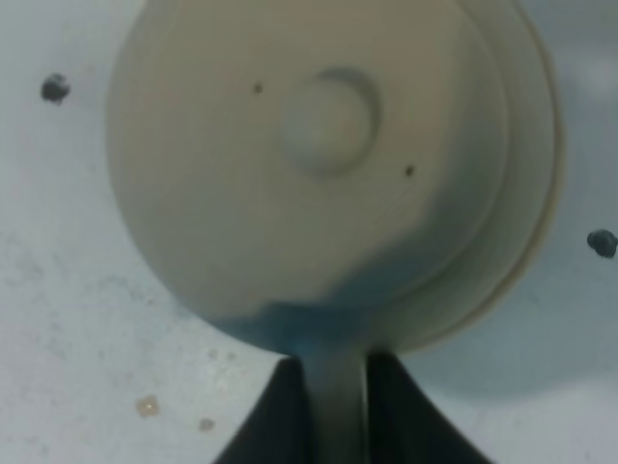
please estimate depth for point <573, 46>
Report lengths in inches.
6.1 in

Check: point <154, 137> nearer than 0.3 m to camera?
yep

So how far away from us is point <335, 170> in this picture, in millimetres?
151 mm

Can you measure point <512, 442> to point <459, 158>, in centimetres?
8.1 cm

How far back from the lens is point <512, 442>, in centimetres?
16.6 cm

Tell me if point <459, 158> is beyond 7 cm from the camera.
yep

